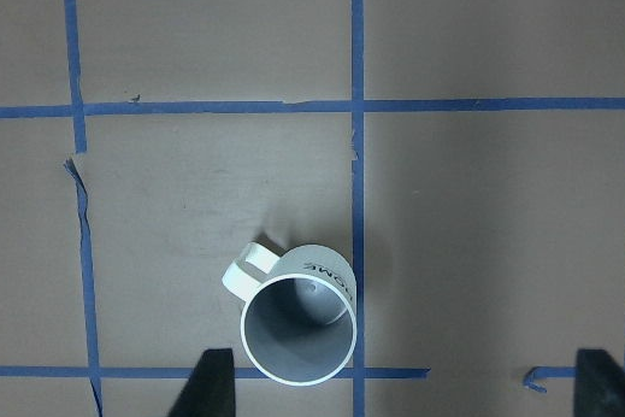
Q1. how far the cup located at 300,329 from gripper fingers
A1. 0.336 m

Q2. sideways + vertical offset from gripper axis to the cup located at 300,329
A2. left by 0.062 m and down by 0.119 m

